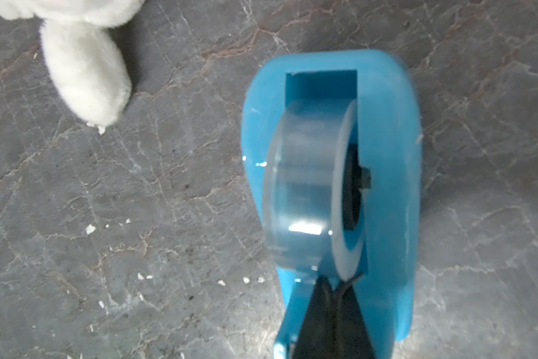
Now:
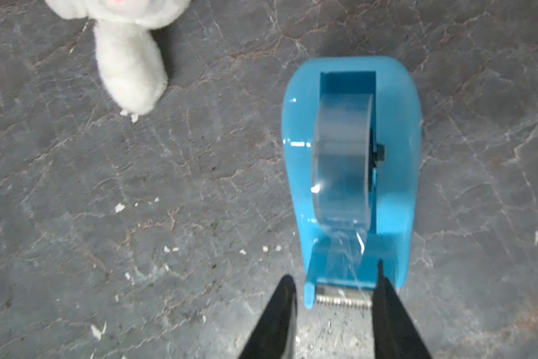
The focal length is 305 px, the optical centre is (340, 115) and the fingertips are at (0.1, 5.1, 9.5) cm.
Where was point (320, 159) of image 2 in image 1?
[280, 187]
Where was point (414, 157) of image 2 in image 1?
[411, 179]
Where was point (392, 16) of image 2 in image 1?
out of view
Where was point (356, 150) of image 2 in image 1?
[325, 175]
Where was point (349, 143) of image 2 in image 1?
[318, 165]
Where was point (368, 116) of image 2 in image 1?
[344, 128]
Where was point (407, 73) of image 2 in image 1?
[400, 71]
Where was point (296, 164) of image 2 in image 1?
[259, 190]
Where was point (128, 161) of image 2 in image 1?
[97, 177]
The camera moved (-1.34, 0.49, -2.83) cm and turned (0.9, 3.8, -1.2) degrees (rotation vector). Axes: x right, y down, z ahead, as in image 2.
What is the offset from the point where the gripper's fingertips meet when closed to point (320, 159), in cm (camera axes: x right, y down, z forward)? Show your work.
Match in image 1: (280, 187)
Lens distortion: small
Corrected for the turn = (280, 187) rotated by (-0.9, -3.8, 1.2) degrees = (257, 192)
Parallax in x = 257 - 320 = -63 px
Pixels from centre = 257 - 340 = -83 px
Depth = (focal length × move right - pixels from centre × move ahead) / parallax = (305 × (-1.34) - (-83) × (-2.83)) / (-63) = (-408.7 - 234.89) / (-63) = -643.59 / (-63) = 10.2 cm
Right of the camera = (x - centre x) × depth / focal length = (320 - 340) × 10.2 / 305 = -0.7 cm
Down from the camera = (y - centre y) × depth / focal length = (159 - 115) × 10.2 / 305 = 1.5 cm
From the fingertips = (right, down, depth) - fingertips = (-0.7, 1.5, 10.2) - (0.1, 5.1, 9.5) = (-0.8, -3.6, 0.7) cm
Between the fingers? no
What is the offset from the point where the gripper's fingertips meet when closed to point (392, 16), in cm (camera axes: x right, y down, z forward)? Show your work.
Match in image 1: out of view, so can't triangulate
Depth by eye ≈ 15.0 cm
Right of the camera ≈ 2.5 cm
Down from the camera ≈ -4.5 cm
From the fingertips = (right, down, depth) - fingertips = (2.5, -4.5, 15.0) - (0.1, 5.1, 9.5) = (2.4, -9.6, 5.5) cm
Between the fingers? no
